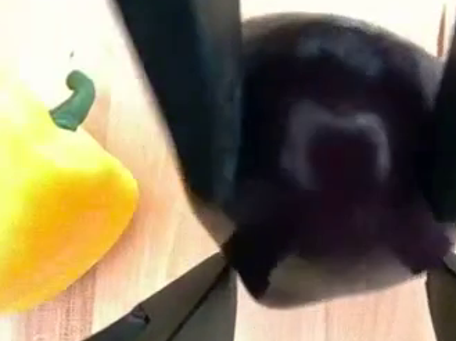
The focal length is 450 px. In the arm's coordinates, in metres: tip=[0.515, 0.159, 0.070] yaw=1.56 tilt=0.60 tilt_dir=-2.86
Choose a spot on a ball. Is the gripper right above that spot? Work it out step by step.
Ball: at (327, 154)
Spot straight below the gripper: (339, 271)
Gap right in the picture: about 0.001 m
Gap up in the picture: about 0.019 m
Picture right, in the arm's axes = (cos(yaw), sin(yaw)) = (cos(1.56), sin(1.56)) = (0.011, 1.000)
Picture up, in the arm's axes = (-sin(yaw), cos(yaw)) = (-1.000, 0.011)
Move = gap right * picture right + gap up * picture up = 0.001 * (0.011, 1.000) + 0.019 * (-1.000, 0.011) = (-0.019, 0.001) m
New position = tip + move = (0.515, 0.159) + (-0.019, 0.001) = (0.496, 0.160) m
Length of the move = sqrt((-0.019)^2 + 0.001^2) = 0.019 m
Lined up (within 0.02 m)? 0.019 < 0.02, so yes
